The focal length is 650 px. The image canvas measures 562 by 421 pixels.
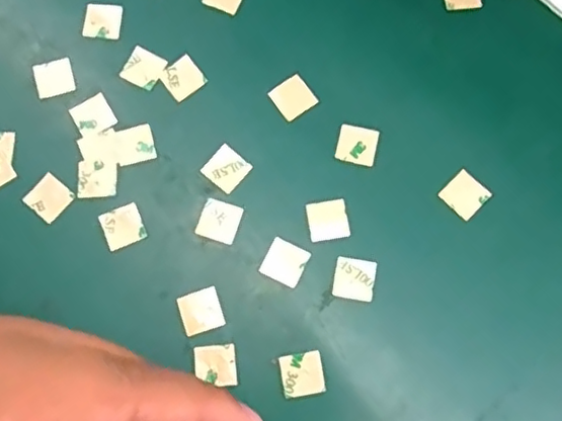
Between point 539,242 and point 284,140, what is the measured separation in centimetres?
10.8

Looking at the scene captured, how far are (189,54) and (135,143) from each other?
45 millimetres

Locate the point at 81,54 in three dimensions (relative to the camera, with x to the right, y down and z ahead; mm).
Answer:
(-84, -66, 275)

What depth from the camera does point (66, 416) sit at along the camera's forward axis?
0.176 m

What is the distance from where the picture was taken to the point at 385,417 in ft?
0.783

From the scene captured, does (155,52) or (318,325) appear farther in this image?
(155,52)

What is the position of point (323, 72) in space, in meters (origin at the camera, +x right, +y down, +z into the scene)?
(0.018, -0.058, 0.272)

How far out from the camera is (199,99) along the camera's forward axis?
27.0 centimetres

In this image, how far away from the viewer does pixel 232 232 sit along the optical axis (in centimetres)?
25.6

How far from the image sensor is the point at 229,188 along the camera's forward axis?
26.1 centimetres

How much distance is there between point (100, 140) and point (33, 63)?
4.6cm

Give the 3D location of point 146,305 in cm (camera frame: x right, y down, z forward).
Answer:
(-5.2, 3.6, 24.9)

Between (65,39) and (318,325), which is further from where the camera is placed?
(65,39)

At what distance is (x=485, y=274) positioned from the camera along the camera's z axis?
0.252 m

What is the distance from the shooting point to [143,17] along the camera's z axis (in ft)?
0.915

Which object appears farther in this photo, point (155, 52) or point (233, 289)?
point (155, 52)

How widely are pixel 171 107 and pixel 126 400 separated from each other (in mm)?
130

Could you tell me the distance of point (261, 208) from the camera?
25.8cm

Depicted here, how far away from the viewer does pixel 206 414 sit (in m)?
0.197

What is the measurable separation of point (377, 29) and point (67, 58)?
0.430 feet

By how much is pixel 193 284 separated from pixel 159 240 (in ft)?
0.075
